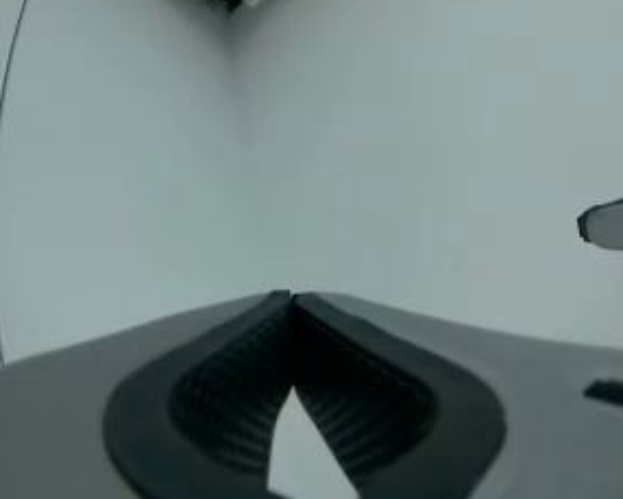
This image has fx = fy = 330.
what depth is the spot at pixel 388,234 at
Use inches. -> Around 37 in.
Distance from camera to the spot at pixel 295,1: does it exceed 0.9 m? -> Yes.
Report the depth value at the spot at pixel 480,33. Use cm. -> Around 78 cm.
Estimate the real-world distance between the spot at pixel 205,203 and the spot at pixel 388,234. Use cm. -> Around 57 cm.
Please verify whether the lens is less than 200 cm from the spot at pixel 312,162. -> Yes.
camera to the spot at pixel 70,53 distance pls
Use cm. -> Around 67 cm.
